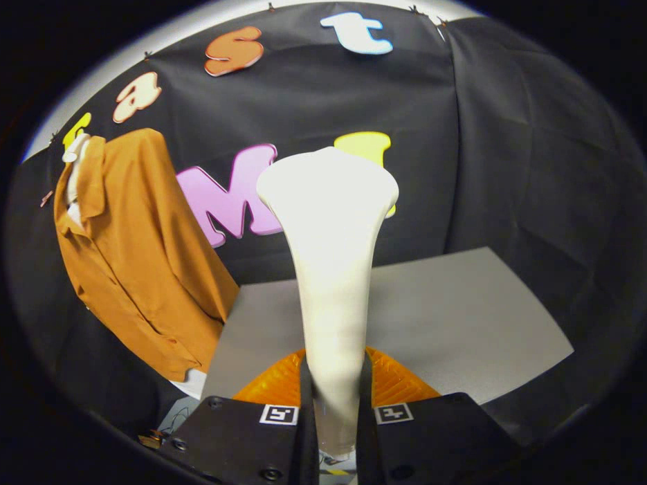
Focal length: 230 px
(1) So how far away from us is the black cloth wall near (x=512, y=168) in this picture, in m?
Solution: about 0.47 meters
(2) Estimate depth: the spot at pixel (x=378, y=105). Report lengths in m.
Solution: about 0.52 meters
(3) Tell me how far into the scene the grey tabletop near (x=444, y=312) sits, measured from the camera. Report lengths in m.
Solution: about 0.27 meters
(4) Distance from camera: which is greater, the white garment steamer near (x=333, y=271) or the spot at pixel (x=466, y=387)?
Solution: the spot at pixel (x=466, y=387)
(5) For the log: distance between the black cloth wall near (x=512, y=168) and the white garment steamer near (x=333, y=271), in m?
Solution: about 0.73 meters
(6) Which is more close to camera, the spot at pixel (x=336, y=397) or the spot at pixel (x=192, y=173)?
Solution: the spot at pixel (x=336, y=397)
